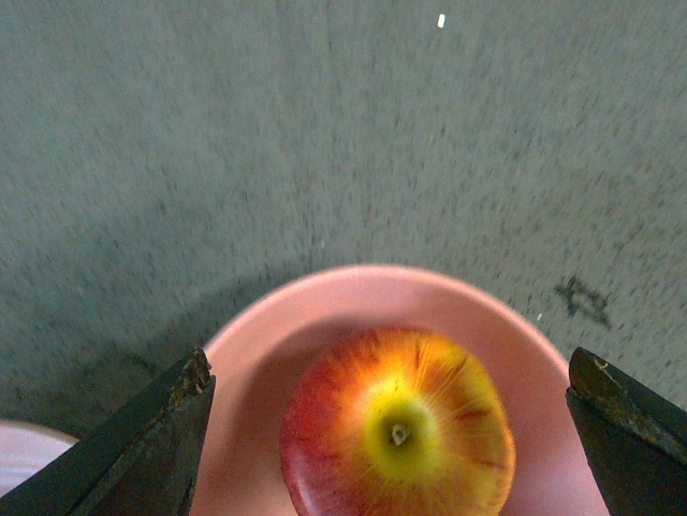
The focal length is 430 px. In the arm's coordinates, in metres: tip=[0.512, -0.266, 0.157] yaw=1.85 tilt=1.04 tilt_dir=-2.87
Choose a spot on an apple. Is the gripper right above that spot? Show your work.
Apple: at (397, 429)
Spot straight below the gripper: (373, 376)
Gap right in the picture ≈ 0.007 m
Gap up in the picture ≈ -0.013 m
Picture right, in the arm's axes = (cos(yaw), sin(yaw)) = (cos(1.85), sin(1.85)) = (-0.276, 0.961)
Picture up, in the arm's axes = (-sin(yaw), cos(yaw)) = (-0.961, -0.276)
Move = gap right × picture right + gap up × picture up = 0.007 × (-0.276, 0.961) + (-0.013) × (-0.961, -0.276) = (0.011, 0.010) m
Target = tip + move = (0.512, -0.266) + (0.011, 0.010) = (0.523, -0.256) m
Distance to move = √(0.011² + 0.010²) = 0.015 m
Lined up (within 0.02 m)? 0.015 < 0.02, so yes
